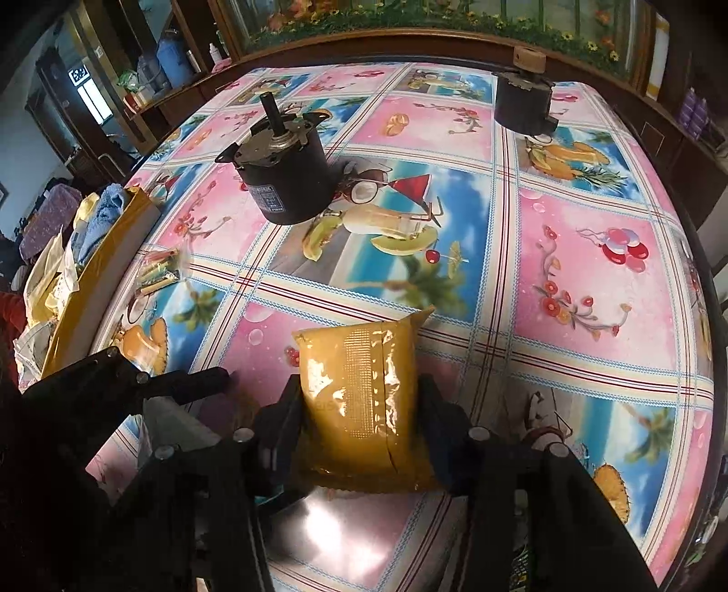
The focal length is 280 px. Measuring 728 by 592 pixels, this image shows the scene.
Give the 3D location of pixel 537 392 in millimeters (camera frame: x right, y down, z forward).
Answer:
(86, 41, 113)

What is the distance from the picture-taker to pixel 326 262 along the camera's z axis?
167 millimetres

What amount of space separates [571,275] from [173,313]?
26.8cm

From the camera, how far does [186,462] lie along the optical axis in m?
0.062

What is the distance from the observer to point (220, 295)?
0.170 metres

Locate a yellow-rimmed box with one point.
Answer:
(98, 269)

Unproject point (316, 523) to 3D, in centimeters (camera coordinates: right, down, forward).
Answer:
(-2.1, 10.2, 10.3)

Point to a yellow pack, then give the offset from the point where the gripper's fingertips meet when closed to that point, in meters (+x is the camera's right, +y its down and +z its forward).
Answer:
[364, 401], offset (0.000, -0.003, -0.031)

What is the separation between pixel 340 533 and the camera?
0.099 m

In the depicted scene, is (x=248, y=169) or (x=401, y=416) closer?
(x=401, y=416)

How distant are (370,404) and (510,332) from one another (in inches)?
3.28

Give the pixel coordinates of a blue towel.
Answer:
(107,207)

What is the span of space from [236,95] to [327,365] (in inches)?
21.34

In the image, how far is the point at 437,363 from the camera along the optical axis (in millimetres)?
130

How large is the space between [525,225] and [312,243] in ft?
0.463

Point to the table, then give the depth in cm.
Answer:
(569,219), 15.3 cm

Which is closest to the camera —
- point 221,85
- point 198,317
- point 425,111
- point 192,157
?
point 198,317

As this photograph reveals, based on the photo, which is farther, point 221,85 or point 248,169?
point 221,85

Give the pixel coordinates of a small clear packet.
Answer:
(159, 271)

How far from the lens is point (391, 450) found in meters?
0.094

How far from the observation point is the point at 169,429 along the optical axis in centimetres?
9.5

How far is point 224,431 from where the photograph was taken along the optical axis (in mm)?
129
